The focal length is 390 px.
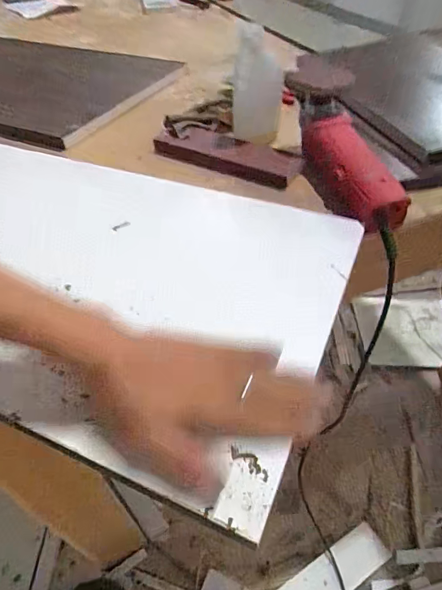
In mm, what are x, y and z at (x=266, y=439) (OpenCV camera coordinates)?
(33, 104, 280)

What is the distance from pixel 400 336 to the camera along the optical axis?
1.280m

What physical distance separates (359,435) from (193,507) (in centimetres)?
90.9

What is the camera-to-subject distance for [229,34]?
109.8cm

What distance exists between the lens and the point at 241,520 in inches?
9.83

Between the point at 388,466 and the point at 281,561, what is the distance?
0.362m

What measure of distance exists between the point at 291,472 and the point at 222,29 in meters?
1.248

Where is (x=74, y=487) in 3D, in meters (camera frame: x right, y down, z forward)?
(-0.383, 0.503, 1.014)

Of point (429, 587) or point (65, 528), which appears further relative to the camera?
point (65, 528)

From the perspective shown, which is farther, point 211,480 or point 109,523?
point 109,523

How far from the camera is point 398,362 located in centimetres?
123.4

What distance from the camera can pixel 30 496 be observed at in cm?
100.2

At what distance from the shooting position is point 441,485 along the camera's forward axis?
0.991m

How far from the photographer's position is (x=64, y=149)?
0.657 metres

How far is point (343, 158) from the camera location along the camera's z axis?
50.5 cm

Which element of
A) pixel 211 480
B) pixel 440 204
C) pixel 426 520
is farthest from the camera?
pixel 426 520

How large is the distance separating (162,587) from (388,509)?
562 millimetres

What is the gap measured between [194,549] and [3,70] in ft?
4.237

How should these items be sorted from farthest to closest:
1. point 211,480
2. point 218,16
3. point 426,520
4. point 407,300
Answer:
point 407,300, point 218,16, point 426,520, point 211,480

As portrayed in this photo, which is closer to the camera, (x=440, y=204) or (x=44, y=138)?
(x=440, y=204)

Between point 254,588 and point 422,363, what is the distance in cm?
79.1

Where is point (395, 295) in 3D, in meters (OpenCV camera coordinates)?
(0.635, 0.003, 1.409)

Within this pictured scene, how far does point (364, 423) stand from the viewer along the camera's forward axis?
106.1cm
